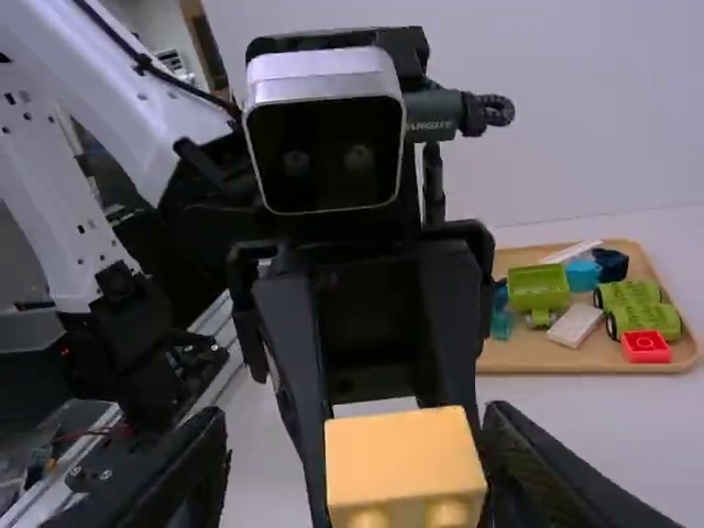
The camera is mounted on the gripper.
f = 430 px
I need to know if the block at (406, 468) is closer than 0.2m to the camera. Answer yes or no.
Yes.
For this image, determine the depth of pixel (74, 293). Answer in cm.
36.8
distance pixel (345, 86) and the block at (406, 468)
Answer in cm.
8.8
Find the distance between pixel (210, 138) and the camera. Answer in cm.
26.2
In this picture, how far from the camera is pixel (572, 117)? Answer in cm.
65.6
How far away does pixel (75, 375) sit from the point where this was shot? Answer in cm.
43.2
